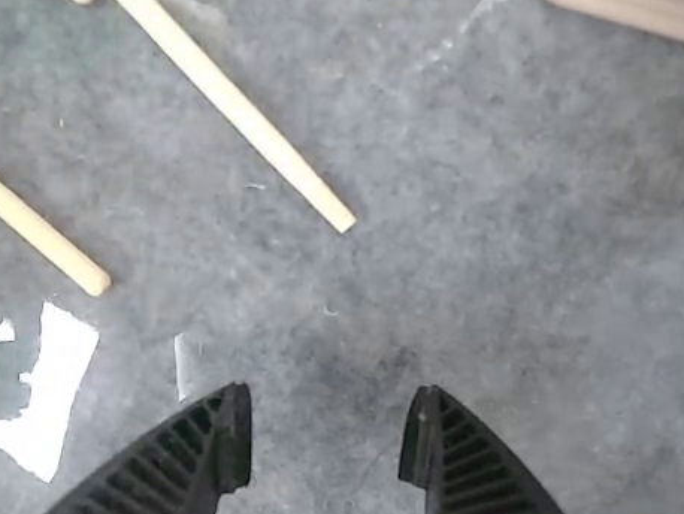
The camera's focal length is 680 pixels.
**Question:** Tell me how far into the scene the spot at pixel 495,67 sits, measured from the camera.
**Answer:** It's roughly 144 mm from the lens.

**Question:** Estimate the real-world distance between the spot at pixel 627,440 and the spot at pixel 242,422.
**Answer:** They're about 87 mm apart.

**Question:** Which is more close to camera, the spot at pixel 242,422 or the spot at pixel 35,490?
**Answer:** The spot at pixel 242,422 is closer to the camera.

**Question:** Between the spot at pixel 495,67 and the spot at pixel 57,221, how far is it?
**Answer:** Roughly 98 mm.

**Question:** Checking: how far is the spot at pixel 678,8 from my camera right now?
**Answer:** Its depth is about 135 mm.

